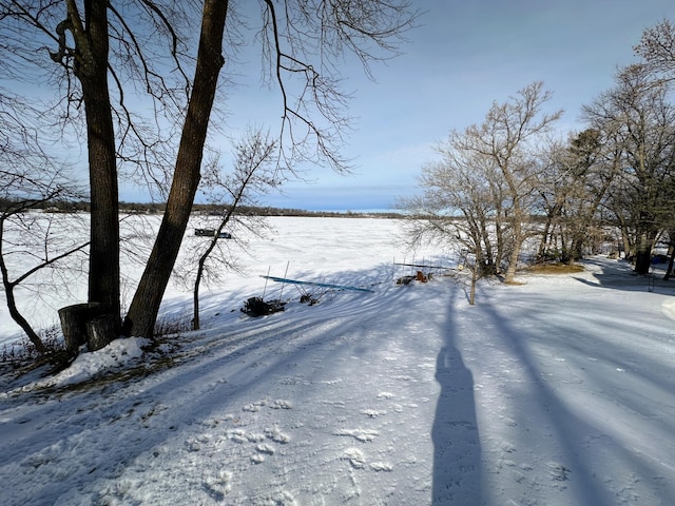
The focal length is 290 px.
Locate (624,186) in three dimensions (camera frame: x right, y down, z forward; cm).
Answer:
(1680, -391, 1669)

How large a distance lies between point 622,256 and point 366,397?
37454 millimetres

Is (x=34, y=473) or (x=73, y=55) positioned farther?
(x=73, y=55)

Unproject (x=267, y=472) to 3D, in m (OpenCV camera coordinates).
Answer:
(-0.41, 1.29, 1.67)

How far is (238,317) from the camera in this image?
11.4 meters

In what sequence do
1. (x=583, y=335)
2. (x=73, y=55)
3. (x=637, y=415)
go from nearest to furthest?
(x=637, y=415)
(x=73, y=55)
(x=583, y=335)

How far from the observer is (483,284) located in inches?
557

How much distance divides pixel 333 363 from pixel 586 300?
880 centimetres

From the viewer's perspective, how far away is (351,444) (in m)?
1.90

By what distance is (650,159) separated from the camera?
16609 mm

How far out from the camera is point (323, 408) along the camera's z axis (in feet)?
7.52

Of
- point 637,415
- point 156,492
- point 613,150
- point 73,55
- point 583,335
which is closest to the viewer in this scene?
point 156,492

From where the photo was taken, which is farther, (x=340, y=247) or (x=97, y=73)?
(x=340, y=247)

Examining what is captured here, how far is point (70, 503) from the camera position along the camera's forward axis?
4.74 feet

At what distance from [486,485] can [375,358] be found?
1860mm

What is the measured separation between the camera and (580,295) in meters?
9.42

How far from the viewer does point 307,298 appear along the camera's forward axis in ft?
44.1

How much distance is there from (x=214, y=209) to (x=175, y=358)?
8.34 meters

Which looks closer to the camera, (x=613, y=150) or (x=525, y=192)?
(x=525, y=192)

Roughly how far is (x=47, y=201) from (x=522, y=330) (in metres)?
8.19

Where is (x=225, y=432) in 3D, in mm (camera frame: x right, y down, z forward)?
(-791, 1266, 2010)

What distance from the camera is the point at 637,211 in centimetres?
1498

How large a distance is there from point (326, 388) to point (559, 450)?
1.73 m
